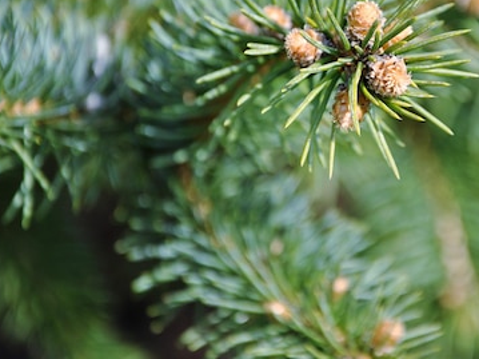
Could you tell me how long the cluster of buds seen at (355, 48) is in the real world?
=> 0.031 m
